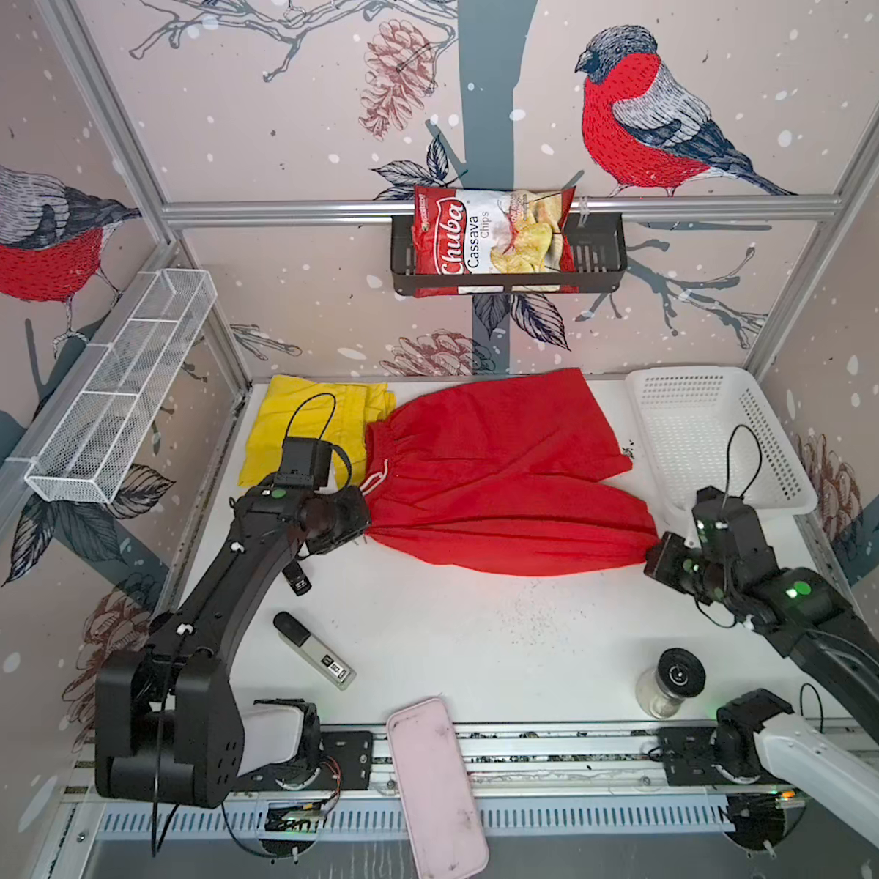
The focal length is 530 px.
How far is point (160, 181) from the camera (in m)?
0.932
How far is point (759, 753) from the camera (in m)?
0.630
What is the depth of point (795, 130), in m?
0.892
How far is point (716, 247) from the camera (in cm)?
105.4
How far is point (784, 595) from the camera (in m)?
0.539
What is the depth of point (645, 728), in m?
0.779
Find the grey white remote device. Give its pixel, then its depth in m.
(333, 668), 0.798 m
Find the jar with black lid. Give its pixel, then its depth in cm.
(677, 675), 71.3 cm
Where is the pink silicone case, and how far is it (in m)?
(440, 801), 0.693 m
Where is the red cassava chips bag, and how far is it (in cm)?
(458, 232), 90.9 cm
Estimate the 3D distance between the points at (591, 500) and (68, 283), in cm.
87.5
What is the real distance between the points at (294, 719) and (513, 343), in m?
0.866
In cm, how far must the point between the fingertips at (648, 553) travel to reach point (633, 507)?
13.7
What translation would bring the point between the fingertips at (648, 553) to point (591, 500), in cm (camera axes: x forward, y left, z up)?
11.5, 6.0, 6.3
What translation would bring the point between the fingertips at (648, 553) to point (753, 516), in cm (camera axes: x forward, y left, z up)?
-21.4, -4.5, 9.4
